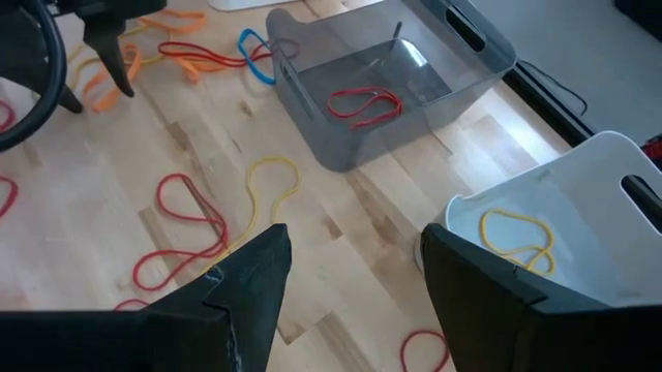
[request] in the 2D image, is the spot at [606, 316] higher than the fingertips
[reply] No.
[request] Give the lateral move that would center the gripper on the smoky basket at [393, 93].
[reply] Right by 5.7cm.
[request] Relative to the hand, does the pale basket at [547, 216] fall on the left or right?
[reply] Right.
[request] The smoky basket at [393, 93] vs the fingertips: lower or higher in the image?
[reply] Higher.
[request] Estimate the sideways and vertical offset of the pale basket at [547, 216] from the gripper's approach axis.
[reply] Right by 20.0cm / down by 8.8cm.
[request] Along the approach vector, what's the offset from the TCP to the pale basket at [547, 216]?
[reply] 19.6cm.
